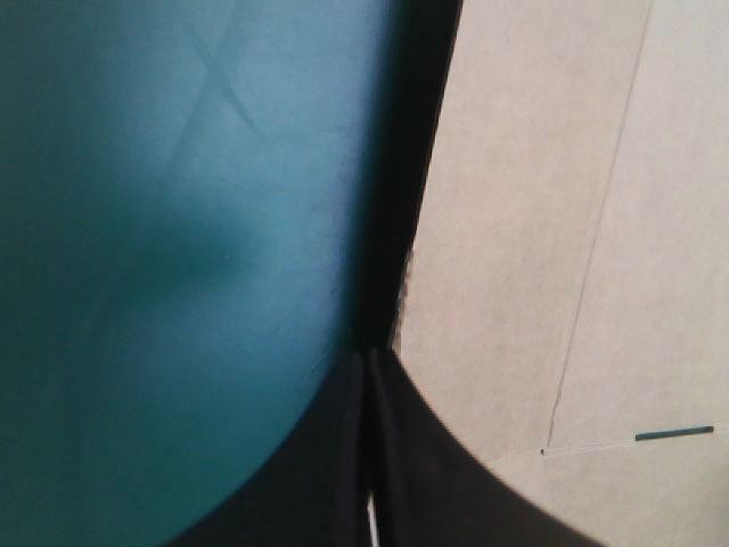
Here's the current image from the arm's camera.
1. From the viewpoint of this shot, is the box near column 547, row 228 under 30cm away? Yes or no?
Yes.
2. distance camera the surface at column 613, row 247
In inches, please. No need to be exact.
9in.
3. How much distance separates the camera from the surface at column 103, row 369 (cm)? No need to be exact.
17cm.
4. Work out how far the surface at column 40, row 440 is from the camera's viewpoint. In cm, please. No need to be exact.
16cm.
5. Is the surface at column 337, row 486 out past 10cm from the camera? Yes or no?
No.
